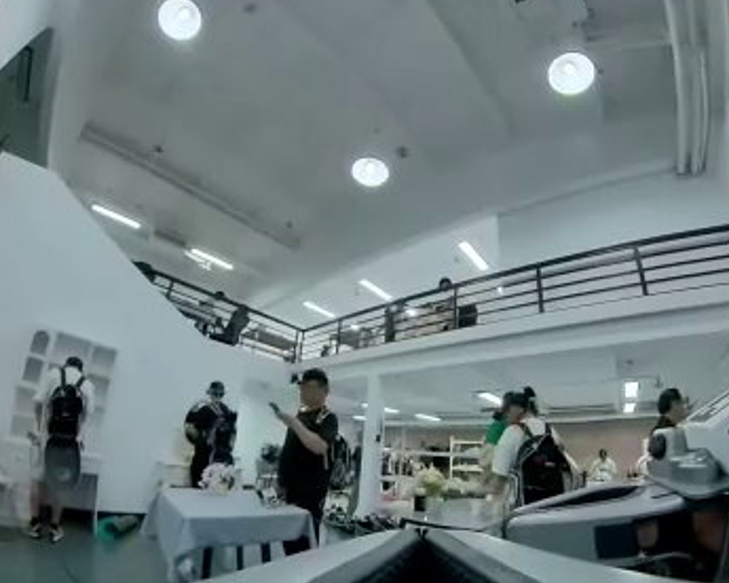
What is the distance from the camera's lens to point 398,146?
6.330 m

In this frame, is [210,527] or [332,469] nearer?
[210,527]

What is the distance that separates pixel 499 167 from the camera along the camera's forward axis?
5.905 meters

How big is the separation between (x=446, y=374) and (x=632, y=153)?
5047mm

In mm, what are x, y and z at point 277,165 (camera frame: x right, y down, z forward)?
(-1886, -2750, 7059)

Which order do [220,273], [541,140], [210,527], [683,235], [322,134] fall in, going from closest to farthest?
[210,527], [683,235], [541,140], [322,134], [220,273]

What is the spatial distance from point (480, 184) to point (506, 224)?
1.048m

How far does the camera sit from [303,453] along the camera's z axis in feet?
7.198

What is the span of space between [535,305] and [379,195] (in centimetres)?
447.0

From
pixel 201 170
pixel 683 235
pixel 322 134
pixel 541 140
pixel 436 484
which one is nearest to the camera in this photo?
pixel 436 484

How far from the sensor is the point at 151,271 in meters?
5.950

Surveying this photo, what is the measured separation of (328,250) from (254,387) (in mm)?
3987

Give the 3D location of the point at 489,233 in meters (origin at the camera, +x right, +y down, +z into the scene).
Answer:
(2.785, -1.416, 7.074)

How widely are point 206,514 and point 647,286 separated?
17.578 ft

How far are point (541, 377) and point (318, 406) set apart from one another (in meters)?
4.341

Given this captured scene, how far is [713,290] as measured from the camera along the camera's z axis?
2.559 m

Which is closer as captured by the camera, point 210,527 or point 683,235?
point 210,527

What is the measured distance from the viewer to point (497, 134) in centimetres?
563.0

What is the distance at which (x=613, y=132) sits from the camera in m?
4.565

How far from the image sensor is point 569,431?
766.3 centimetres

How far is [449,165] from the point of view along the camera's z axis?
21.245 feet

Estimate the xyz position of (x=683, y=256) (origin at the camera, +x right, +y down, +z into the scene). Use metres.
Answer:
(4.372, -0.790, 3.272)
